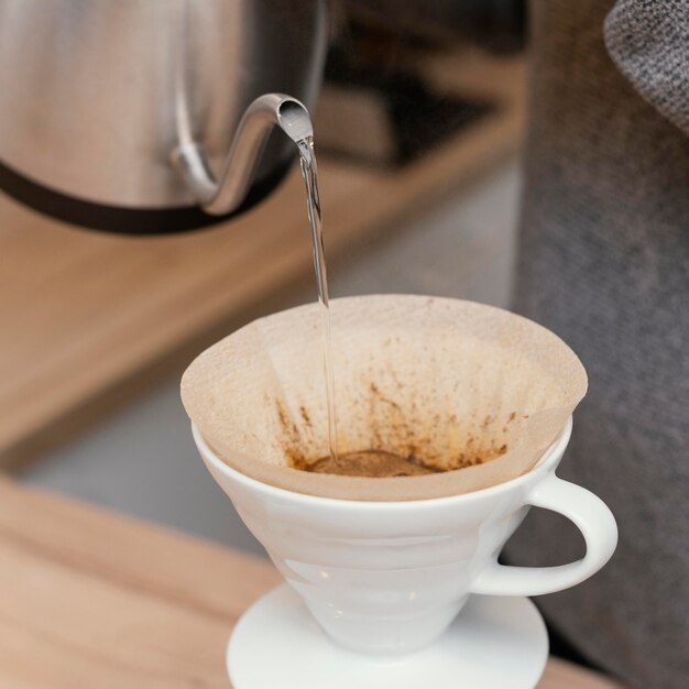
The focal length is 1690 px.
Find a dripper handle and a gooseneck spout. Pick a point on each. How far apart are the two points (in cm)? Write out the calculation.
Dripper handle: at (562, 573), depth ≈ 49.0 cm
Gooseneck spout: at (240, 152), depth ≈ 59.1 cm
Gap in the image plane ≈ 16.6 cm
Depth gap = 59.1 − 49.0 = 10.1 cm
Total distance = √(gap in the image plane² + depth gap²) = √(16.6² + 10.1²) = 19.4 cm
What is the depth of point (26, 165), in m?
0.64
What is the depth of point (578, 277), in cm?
76.0
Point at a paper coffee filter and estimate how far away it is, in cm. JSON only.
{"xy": [386, 394], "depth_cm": 53.9}
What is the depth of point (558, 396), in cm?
49.6
